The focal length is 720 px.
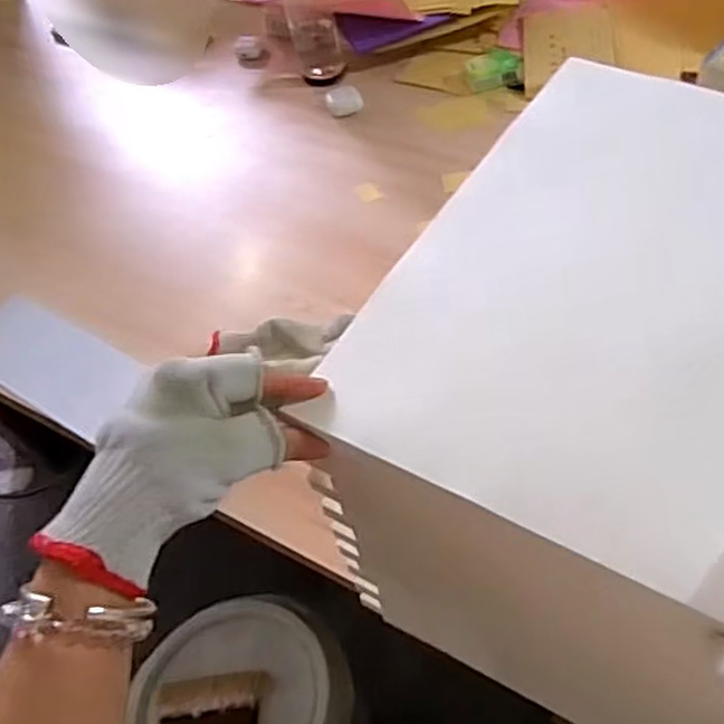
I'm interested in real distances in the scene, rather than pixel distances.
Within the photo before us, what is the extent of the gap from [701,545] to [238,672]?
0.763 meters

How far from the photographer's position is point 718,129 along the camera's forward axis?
48.4cm

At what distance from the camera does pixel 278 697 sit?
931 mm

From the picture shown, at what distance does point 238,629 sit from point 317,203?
56.6 centimetres

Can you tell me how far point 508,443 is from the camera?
0.381 meters

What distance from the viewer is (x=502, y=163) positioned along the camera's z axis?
48.2 centimetres

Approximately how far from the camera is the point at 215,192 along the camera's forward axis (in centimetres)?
102.6

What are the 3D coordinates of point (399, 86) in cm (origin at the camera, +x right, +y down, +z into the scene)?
(6.0, -41.8, 108.8)

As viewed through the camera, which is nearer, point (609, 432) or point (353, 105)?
point (609, 432)

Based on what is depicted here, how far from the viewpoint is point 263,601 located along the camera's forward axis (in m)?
1.016

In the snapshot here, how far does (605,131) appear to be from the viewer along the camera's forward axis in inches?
19.74

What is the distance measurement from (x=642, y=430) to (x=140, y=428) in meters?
0.250

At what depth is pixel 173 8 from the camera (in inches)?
69.24

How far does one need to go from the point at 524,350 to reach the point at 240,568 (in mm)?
1247

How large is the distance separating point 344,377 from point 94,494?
130mm

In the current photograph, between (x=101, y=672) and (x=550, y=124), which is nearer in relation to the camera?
(x=101, y=672)

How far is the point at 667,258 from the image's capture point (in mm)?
424

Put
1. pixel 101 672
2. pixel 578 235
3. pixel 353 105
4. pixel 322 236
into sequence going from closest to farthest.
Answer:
pixel 101 672 < pixel 578 235 < pixel 322 236 < pixel 353 105

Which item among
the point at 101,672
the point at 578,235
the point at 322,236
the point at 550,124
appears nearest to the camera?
the point at 101,672

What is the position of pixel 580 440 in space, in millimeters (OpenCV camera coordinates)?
(118, 42, 375)

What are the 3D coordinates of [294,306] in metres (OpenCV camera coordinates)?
(-0.072, -0.064, 0.848)

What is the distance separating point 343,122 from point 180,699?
2.569 ft

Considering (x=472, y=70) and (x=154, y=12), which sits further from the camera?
(x=154, y=12)
